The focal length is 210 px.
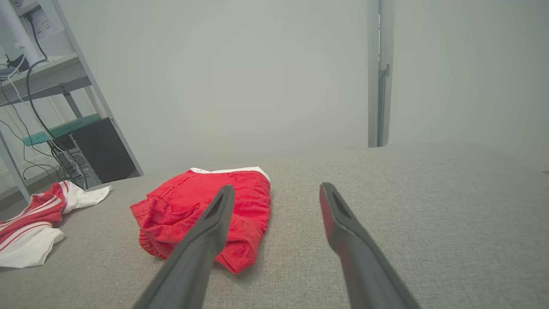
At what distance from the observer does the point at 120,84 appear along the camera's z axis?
754 millimetres

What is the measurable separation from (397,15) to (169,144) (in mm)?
864

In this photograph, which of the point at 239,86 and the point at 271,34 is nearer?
the point at 271,34

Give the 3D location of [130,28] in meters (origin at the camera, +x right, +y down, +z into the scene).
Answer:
(-0.457, -0.459, 0.657)

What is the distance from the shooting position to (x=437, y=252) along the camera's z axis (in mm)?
205

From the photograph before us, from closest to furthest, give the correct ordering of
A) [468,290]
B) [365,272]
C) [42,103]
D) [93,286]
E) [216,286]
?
[365,272]
[468,290]
[216,286]
[93,286]
[42,103]

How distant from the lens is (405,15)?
550mm

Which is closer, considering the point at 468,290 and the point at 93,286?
the point at 468,290

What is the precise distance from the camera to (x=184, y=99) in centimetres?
74.8

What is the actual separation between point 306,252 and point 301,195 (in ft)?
0.35

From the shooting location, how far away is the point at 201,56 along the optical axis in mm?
673

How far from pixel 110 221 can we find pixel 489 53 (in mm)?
999

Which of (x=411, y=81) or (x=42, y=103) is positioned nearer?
(x=411, y=81)

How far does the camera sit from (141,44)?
67.7cm

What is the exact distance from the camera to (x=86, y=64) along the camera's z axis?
0.73 meters

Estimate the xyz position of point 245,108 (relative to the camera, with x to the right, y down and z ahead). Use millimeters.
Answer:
(-97, -222, 733)

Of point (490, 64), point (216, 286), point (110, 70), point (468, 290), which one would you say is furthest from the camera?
point (110, 70)

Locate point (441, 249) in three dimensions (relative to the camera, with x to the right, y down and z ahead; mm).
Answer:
(168, 77, 207)

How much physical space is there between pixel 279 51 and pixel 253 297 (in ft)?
2.14

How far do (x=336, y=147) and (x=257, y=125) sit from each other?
292 millimetres

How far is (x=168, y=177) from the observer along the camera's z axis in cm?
52.1

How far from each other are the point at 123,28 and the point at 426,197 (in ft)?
3.05

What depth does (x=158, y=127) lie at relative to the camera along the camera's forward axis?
2.686 feet
